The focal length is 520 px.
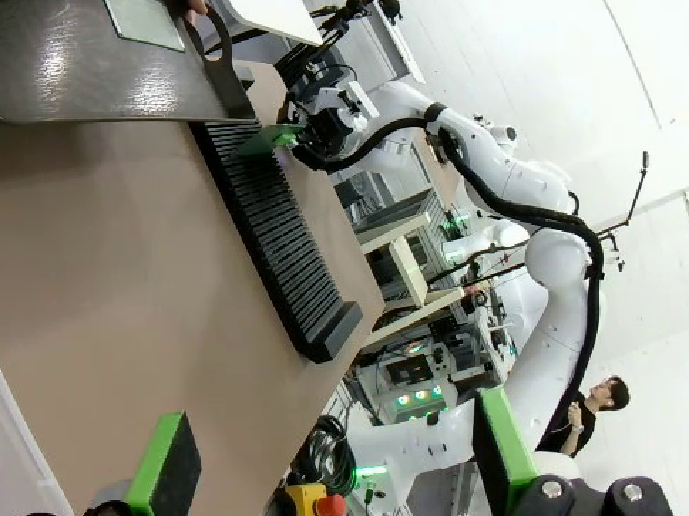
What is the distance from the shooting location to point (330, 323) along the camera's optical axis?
822 mm

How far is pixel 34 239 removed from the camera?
404mm

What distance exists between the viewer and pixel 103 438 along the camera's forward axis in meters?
0.398

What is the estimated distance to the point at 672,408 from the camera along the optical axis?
291.7 cm

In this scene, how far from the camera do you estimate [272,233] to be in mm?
768

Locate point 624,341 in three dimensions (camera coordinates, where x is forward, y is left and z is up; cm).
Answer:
(385.2, -234.7, -68.7)

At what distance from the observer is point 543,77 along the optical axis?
11.310ft

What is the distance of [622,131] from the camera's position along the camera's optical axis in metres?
3.409

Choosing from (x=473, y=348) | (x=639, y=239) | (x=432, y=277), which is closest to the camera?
(x=432, y=277)

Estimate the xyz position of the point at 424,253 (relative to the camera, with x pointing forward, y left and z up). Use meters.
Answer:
(2.541, -0.399, 0.022)

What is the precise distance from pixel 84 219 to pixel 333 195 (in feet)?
2.244

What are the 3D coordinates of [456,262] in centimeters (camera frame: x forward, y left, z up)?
(258.0, -56.7, -2.0)

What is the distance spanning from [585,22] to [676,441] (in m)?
2.937

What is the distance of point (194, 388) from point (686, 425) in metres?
3.344

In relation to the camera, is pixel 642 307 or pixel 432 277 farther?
pixel 642 307

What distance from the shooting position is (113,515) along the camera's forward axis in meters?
0.094

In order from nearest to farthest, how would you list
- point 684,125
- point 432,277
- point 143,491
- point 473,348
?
1. point 143,491
2. point 432,277
3. point 473,348
4. point 684,125

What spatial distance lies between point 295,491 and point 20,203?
60.0cm

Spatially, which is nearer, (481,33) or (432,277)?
(432,277)

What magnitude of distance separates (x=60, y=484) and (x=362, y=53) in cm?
359.0

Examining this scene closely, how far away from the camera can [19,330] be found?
0.361 metres

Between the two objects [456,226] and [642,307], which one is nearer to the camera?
[456,226]

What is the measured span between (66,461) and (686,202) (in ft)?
14.008
